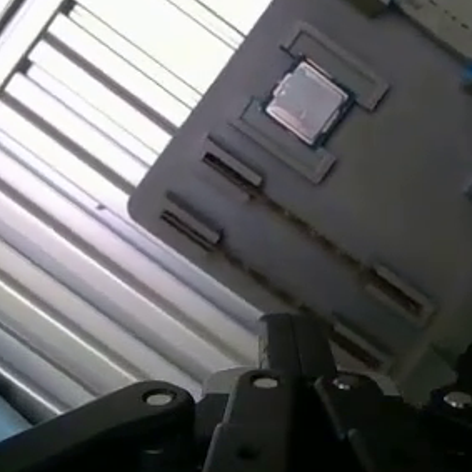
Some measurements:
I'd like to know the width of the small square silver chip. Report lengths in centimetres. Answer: Just about 3.5 cm.
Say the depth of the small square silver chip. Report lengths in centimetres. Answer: It's about 33.7 cm away.
